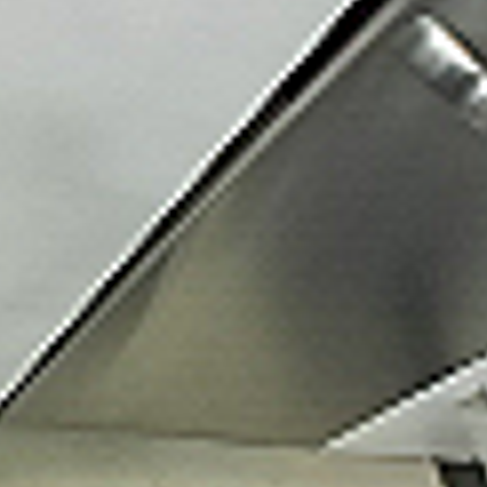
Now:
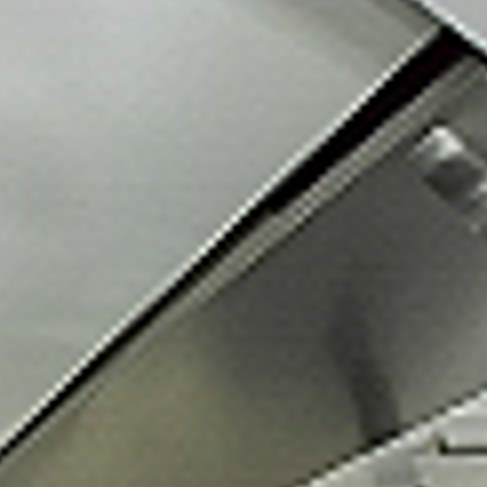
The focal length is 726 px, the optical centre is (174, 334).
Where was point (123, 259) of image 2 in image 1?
[162, 140]
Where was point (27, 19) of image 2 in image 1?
out of view
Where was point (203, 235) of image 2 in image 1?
[229, 122]
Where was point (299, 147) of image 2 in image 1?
[306, 38]
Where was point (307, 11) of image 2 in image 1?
out of view
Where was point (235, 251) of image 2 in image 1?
[257, 138]
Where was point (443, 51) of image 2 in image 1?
out of view
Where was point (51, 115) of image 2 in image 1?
out of view
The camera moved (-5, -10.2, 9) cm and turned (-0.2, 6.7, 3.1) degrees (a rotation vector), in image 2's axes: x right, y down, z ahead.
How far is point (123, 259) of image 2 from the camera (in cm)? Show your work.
In image 1: (162, 140)
Lens distortion: small
With the camera's turn undone = (162, 140) rotated by (0.2, -6.7, -3.1) degrees = (66, 139)
Parallax in y = 139 - 259 = -120 px
Pixels from centre = 139 - 334 = -195 px
Depth = (focal length · move down - pixels from centre · move ahead) / parallax = (726 · (-10.2) - (-195) · 9) / (-120) = (-7405.2 - (-1755)) / (-120) = -5650.2 / (-120) = 47.1 cm
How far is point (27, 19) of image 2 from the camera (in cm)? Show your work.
In image 1: out of view, so can't triangulate
Depth by eye ≈ 30.0 cm
